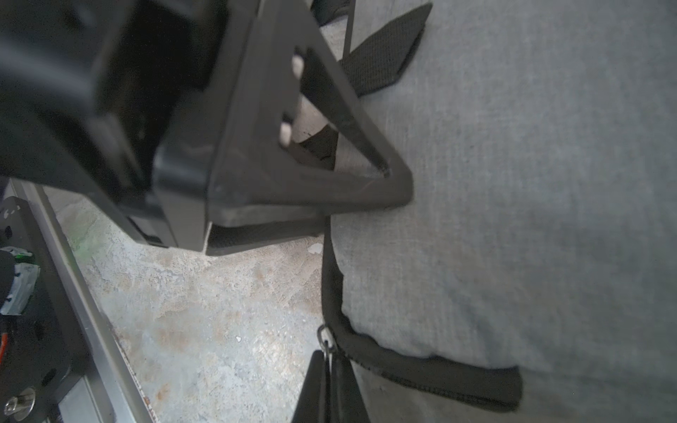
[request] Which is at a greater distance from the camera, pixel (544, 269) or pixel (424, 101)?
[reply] Pixel (424, 101).
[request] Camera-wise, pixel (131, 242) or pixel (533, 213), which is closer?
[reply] Pixel (533, 213).
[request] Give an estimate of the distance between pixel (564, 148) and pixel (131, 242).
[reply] 26.6 cm.
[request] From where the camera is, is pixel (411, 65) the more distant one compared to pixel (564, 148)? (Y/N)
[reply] Y.
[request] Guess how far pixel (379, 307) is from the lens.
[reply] 9.3 cm.
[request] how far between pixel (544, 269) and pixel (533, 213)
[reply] 1.8 cm.
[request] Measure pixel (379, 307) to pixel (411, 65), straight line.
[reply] 10.5 cm.
